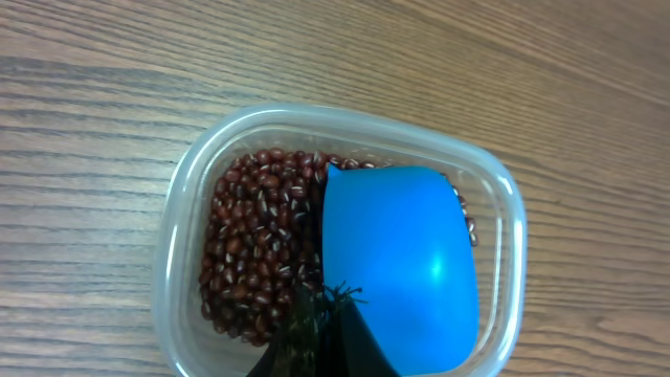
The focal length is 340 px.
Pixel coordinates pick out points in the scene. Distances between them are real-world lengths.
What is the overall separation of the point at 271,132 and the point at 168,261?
0.200ft

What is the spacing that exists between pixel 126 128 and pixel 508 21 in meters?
0.283

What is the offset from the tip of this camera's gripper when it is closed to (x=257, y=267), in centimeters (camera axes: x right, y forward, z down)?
(-3.3, 5.6, 0.1)

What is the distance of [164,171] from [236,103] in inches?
2.14

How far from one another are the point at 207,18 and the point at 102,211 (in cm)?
12.0

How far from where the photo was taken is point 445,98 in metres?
0.243

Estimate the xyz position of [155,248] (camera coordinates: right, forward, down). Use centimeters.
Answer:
(-9.2, 17.7, 3.3)

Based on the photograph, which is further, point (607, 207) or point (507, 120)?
point (607, 207)

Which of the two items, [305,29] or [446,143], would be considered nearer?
[446,143]

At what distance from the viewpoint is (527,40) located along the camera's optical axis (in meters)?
0.273

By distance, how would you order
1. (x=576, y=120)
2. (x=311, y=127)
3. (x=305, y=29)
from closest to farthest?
(x=311, y=127) < (x=305, y=29) < (x=576, y=120)

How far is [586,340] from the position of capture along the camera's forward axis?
0.886ft

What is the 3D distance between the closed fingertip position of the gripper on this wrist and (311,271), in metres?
0.062

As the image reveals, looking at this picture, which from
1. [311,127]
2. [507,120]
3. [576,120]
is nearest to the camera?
[311,127]

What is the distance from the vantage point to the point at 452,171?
0.566 feet

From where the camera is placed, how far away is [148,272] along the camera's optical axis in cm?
17.5

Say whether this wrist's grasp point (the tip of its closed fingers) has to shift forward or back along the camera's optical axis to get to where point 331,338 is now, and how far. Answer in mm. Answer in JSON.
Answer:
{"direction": "back", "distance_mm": 20}

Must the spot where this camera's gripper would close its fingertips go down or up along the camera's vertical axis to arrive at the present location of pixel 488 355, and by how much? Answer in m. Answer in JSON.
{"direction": "down", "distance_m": 0.043}

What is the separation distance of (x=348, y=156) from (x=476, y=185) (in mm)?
68

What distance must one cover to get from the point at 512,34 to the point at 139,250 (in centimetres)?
30.3

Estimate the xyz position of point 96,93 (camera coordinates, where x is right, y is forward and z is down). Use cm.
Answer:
(-12.1, 17.3, -4.7)

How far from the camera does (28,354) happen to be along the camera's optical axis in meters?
0.157

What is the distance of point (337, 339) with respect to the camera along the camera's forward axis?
0.071m

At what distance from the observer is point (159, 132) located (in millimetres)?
181

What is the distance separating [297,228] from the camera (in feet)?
0.518

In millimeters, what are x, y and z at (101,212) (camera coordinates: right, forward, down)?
(-116, 170, 13)
